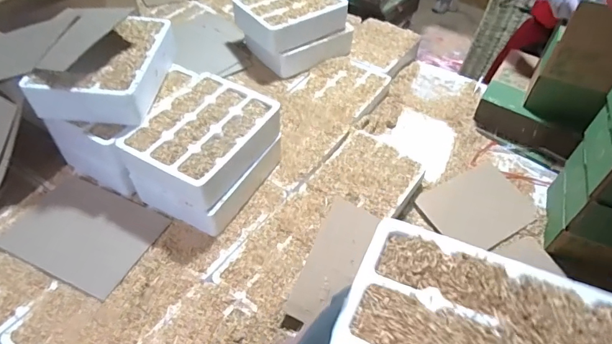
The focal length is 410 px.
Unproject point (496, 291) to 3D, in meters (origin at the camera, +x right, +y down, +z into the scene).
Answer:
(0.158, 0.099, 0.331)

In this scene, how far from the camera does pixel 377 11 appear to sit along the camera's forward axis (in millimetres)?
1747

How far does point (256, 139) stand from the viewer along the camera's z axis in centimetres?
75.2

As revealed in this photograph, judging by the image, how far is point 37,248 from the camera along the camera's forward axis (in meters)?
0.725

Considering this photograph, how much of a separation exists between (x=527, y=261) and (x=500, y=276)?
54.2 cm

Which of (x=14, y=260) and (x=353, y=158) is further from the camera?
(x=353, y=158)

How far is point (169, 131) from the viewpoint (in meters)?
0.733

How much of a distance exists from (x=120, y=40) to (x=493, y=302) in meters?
0.740

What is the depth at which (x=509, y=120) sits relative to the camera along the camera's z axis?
3.244 feet

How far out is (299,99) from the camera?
1.021 m

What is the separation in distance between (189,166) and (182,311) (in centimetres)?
23.5

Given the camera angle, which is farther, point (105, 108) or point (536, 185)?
point (536, 185)

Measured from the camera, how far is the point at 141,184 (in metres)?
0.754

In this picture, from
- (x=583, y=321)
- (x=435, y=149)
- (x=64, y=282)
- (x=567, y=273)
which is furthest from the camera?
(x=435, y=149)

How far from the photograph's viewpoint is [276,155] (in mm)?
888

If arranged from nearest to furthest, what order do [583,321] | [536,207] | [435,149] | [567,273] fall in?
[583,321] < [567,273] < [536,207] < [435,149]

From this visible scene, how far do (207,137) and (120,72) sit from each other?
176mm

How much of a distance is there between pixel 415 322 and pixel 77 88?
0.642 m

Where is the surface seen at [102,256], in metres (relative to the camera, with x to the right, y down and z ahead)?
(-0.360, 0.152, 0.746)

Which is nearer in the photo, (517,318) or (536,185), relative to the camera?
(517,318)

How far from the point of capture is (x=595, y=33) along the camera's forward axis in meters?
0.820

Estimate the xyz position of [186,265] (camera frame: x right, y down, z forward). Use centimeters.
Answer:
(-20.4, 16.2, 71.4)

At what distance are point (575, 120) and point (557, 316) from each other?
781 millimetres
